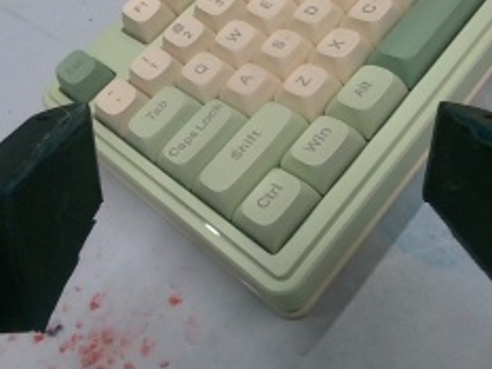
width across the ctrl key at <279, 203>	22 mm
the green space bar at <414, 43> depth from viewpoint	150 mm
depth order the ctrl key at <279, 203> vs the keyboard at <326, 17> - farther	The keyboard
